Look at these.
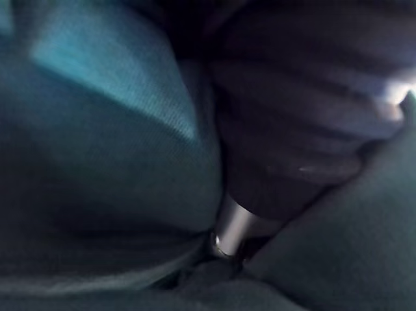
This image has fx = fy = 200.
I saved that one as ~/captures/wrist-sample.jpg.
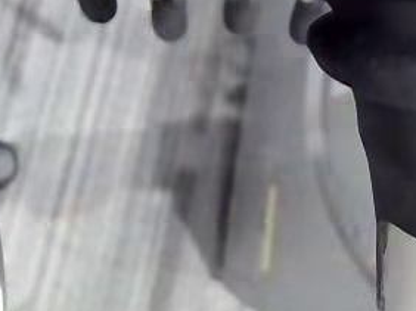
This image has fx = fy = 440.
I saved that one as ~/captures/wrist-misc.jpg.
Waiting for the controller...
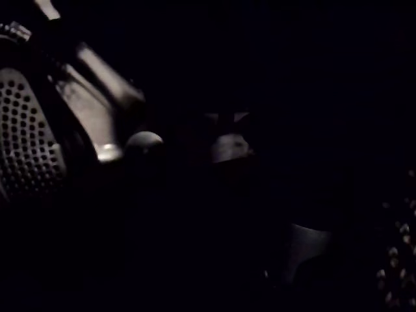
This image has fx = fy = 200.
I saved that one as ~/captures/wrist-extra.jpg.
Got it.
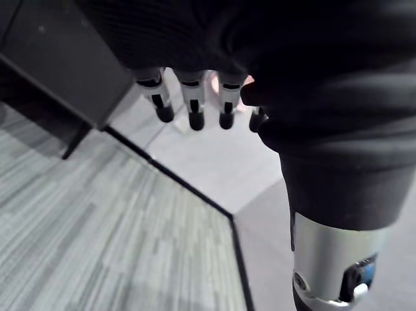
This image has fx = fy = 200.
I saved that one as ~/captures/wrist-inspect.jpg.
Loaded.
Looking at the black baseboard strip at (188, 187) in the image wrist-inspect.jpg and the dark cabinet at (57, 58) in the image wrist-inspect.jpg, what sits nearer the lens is the dark cabinet.
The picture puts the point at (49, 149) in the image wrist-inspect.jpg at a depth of 0.860m.
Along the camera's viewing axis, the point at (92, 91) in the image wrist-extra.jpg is 0.135m out.
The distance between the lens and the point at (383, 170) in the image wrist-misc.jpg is 0.074m.
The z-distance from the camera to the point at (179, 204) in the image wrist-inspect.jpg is 1.235m.
